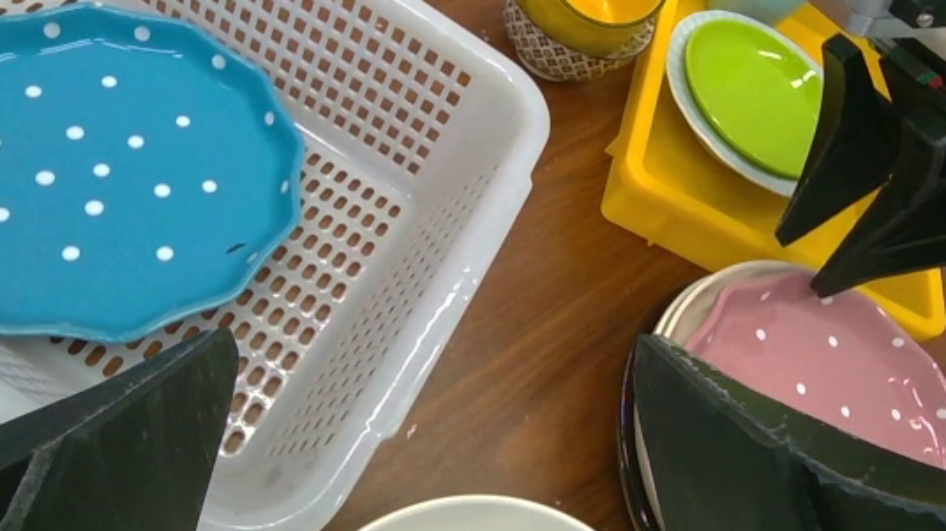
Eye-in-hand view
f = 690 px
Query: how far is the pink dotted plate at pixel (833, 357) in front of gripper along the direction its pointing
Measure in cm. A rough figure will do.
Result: 12 centimeters in the pointing direction.
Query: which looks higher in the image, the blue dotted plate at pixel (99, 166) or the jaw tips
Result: The blue dotted plate at pixel (99, 166) is higher in the image.
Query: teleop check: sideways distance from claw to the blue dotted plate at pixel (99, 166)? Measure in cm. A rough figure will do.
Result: Looks like 18 centimeters left.
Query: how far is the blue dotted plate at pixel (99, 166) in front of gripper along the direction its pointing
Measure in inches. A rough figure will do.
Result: The blue dotted plate at pixel (99, 166): 7 inches.
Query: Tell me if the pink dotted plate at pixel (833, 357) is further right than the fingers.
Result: Yes.
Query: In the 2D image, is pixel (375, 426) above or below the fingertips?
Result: Pixel (375, 426) appears below the fingertips in the 2D image.
